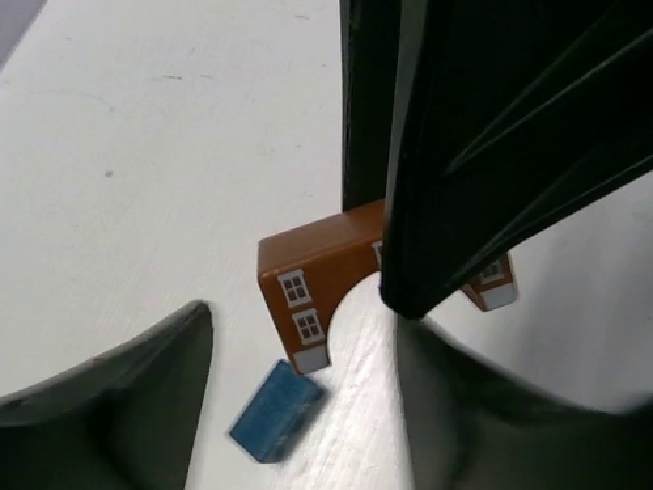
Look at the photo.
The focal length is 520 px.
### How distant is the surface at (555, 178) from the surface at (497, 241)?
1.7 cm.

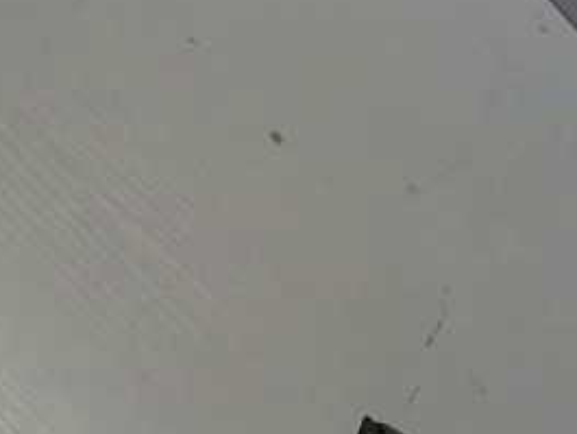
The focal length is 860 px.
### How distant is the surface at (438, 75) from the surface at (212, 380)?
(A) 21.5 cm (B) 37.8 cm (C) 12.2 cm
A

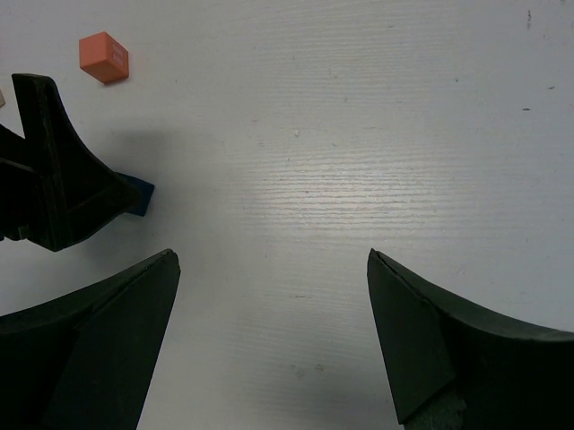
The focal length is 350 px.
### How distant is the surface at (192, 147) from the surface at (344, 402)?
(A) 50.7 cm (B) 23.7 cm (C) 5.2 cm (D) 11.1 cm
B

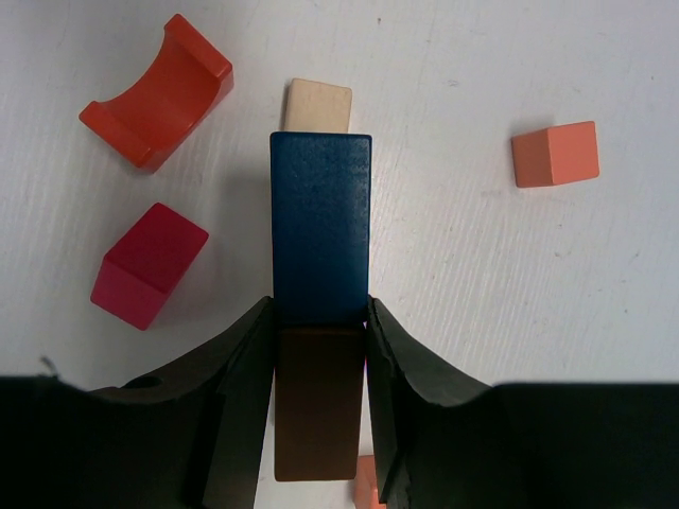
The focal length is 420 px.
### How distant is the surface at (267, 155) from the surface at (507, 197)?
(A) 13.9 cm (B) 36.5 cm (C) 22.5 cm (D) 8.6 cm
A

